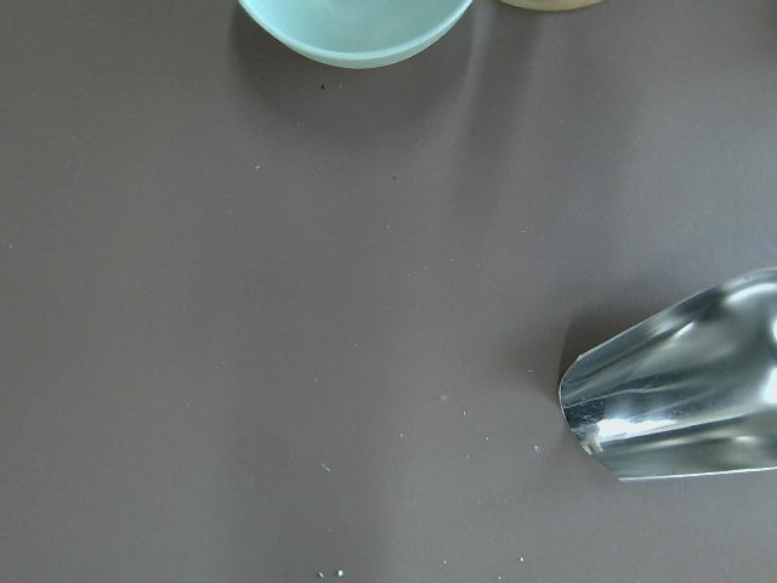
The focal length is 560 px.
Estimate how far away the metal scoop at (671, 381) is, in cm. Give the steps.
Actual size ~ 8.9 cm
Opposite edges: (665, 308), (680, 478)
Size in the image = sqrt((680 - 665)**2 + (478 - 308)**2) = 171 px
Depth = focal length * actual size / size in the image = 560 * 8.9 / 171 = 29.1 cm
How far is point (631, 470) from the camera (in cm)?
29.8
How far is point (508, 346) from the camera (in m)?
0.313
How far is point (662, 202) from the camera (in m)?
0.308
